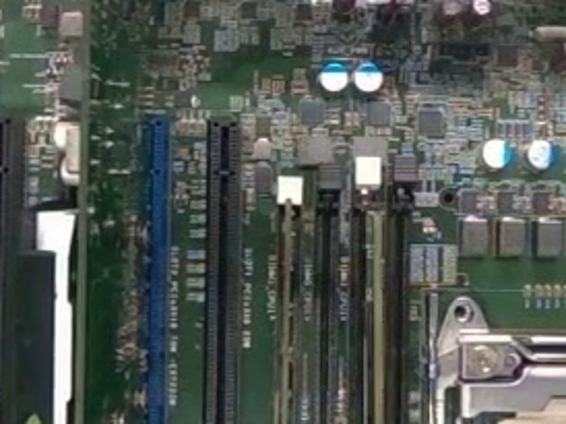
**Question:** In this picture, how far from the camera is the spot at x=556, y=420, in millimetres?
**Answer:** 224

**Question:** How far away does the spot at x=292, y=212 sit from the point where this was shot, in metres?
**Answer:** 0.225

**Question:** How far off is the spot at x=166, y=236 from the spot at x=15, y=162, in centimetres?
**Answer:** 4.7

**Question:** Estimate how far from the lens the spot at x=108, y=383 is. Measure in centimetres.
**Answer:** 18.1

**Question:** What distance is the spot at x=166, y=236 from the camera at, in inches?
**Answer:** 9.1

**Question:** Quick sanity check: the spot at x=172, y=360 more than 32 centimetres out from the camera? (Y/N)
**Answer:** N

